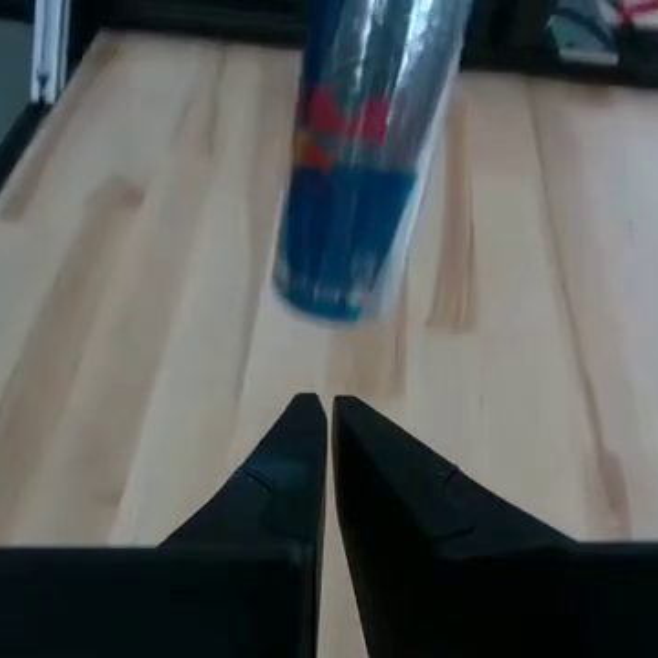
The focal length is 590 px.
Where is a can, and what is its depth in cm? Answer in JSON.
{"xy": [382, 52], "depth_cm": 18.2}
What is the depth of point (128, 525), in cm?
27.1
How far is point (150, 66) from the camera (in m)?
0.496
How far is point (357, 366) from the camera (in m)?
0.327
